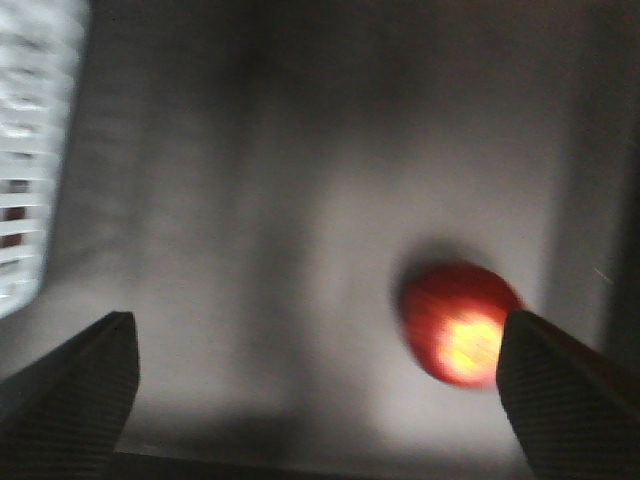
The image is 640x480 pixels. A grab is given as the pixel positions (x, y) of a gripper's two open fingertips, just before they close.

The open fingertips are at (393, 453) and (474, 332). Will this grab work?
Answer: No

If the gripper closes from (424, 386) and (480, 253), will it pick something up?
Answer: Yes

